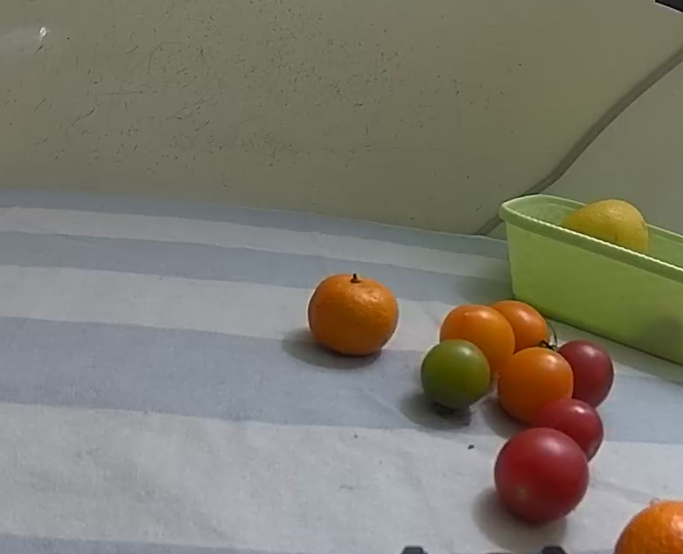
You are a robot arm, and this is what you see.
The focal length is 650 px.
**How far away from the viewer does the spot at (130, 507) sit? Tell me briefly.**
6.7 inches or so.

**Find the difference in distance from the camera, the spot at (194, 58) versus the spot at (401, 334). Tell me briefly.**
6.2 inches behind.

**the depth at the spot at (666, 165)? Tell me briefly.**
Somewhere near 21.7 inches.

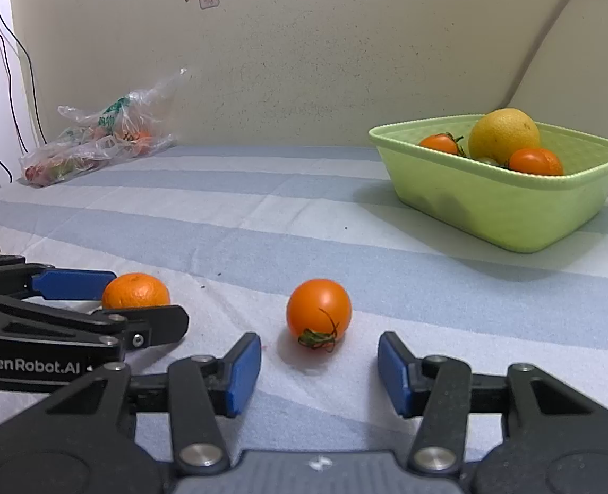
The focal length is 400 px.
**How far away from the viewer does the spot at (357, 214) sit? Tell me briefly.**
11.5 inches or so.

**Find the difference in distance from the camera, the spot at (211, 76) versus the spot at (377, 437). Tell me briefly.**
15.5 inches behind.

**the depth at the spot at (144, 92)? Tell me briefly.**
Somewhere near 22.2 inches.

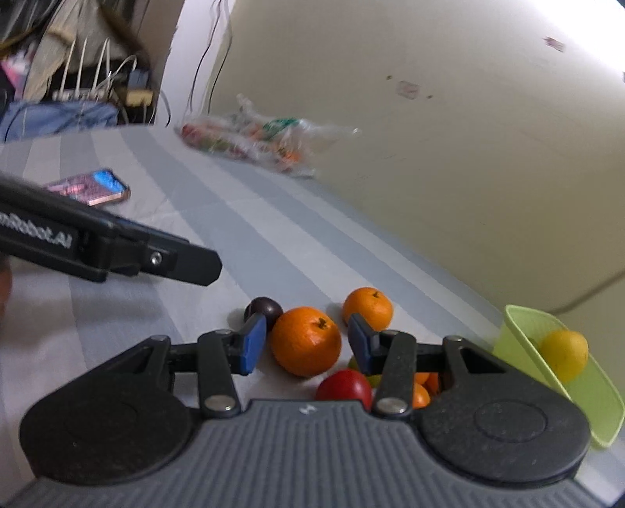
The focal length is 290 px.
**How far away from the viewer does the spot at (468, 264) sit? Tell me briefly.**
15.4 inches or so.

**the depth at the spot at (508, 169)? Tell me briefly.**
Somewhere near 12.8 inches.

